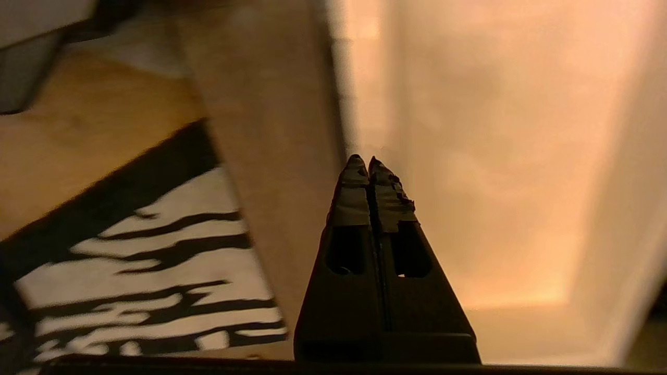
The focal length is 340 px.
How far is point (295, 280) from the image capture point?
2.378 ft

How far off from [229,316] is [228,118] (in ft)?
1.53

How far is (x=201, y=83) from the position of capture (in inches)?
20.21

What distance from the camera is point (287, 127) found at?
21.87 inches

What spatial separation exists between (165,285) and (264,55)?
0.52 meters

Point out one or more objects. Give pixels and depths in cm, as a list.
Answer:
- striped rug (130, 271): 67.3 cm

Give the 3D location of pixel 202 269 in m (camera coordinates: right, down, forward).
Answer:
(-0.276, 0.167, 0.698)

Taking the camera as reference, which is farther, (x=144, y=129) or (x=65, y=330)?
(x=65, y=330)

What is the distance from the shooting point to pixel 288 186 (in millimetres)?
614

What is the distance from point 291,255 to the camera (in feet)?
2.28

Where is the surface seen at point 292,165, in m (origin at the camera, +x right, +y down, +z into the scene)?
(-0.076, -0.041, 0.591)

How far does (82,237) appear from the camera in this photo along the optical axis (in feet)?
2.05

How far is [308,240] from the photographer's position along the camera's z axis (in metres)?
0.68

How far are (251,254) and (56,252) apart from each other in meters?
0.36

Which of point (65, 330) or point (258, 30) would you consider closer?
point (258, 30)

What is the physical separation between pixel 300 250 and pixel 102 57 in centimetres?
46.4

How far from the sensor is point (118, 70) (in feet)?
1.62
